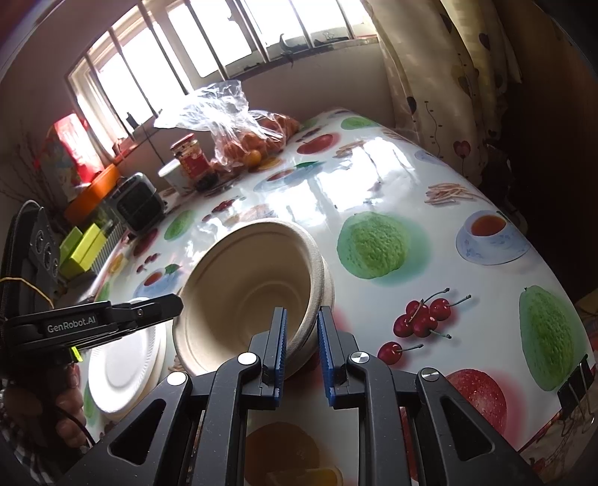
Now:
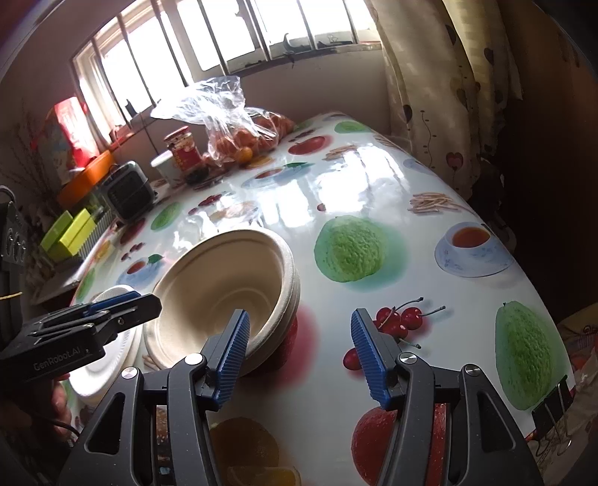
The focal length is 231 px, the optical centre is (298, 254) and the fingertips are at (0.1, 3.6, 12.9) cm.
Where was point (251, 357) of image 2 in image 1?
[295, 356]
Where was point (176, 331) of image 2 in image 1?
[206, 337]
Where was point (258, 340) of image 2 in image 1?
[299, 337]
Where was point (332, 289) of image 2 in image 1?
[359, 286]
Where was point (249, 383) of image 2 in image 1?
[285, 386]
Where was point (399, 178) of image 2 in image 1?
[412, 171]
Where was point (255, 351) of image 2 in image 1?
[299, 348]
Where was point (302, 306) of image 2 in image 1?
[335, 302]
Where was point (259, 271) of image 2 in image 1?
[285, 263]
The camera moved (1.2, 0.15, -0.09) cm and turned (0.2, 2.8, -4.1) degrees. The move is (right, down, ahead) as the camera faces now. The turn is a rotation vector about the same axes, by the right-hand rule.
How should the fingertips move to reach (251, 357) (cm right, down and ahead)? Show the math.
Match in image 1: (295, 356)
Lens distortion: too large to triangulate
Depth by eye: about 11.6 cm
Right of the camera: about -2.6 cm
Down from the camera: about 5.7 cm
Offset = (right, down, depth) - fingertips = (-2.6, 5.7, 11.6) - (0.1, 3.6, 12.9) = (-2.7, 2.1, -1.3) cm
If I closed now, would that point be between the fingertips? maybe
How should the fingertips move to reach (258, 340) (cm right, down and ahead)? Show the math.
Match in image 1: (299, 337)
Lens distortion: too large to triangulate
Depth by eye: about 11.8 cm
Right of the camera: about -2.2 cm
Down from the camera: about 4.7 cm
Offset = (right, down, depth) - fingertips = (-2.2, 4.7, 11.8) - (0.1, 3.6, 12.9) = (-2.3, 1.1, -1.1) cm
If I closed now, would that point be between the fingertips? maybe
